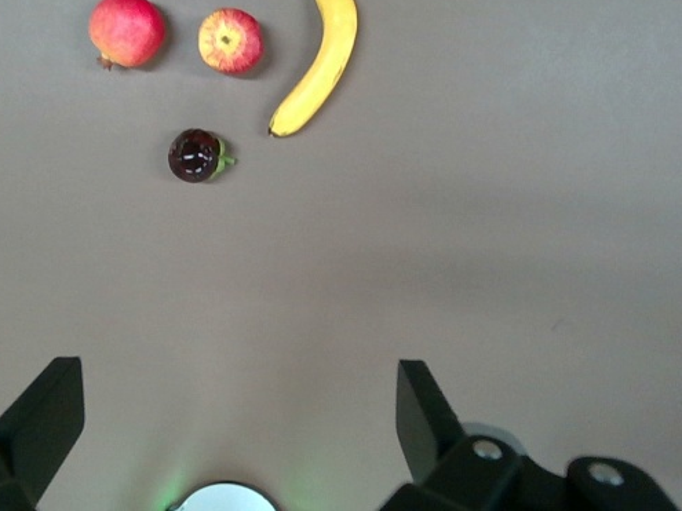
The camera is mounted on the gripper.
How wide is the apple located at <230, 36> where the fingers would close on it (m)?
0.067 m
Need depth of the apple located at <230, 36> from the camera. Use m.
0.558 m
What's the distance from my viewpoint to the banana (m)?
0.595 m
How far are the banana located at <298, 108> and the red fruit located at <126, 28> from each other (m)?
0.202 m
